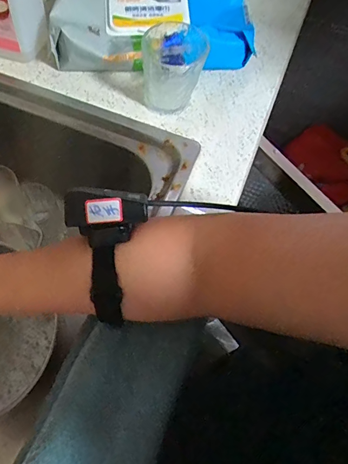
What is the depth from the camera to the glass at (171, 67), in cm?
44.8
